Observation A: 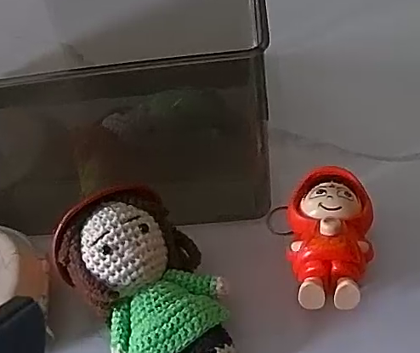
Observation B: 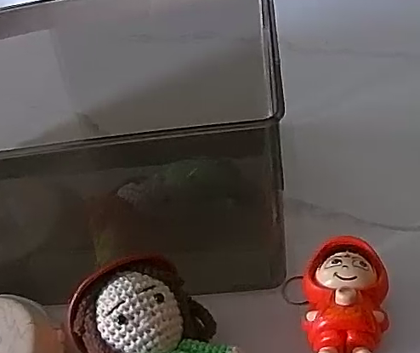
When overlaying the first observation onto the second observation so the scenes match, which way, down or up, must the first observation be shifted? Down.
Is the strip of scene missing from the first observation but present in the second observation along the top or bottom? Top.
